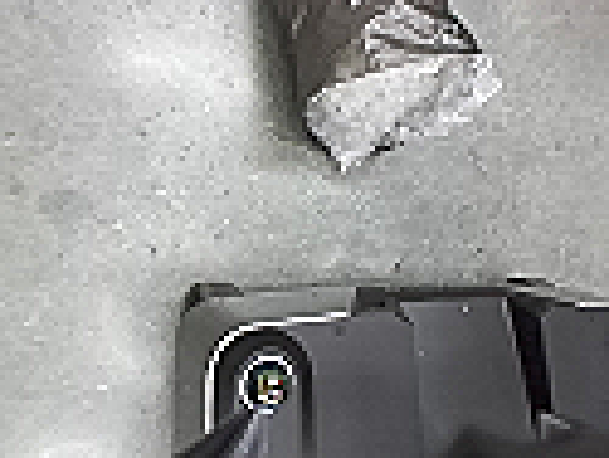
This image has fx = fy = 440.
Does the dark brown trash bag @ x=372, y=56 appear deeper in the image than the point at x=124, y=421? no
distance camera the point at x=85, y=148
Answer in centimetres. roughly 66.4 cm
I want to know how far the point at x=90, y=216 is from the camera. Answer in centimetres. roughly 66.2 cm
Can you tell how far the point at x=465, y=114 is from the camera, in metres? roughly 0.627 m
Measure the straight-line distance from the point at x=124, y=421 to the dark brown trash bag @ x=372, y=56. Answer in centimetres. roughly 62.8 cm
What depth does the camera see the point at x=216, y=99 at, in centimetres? roughly 72.4 cm
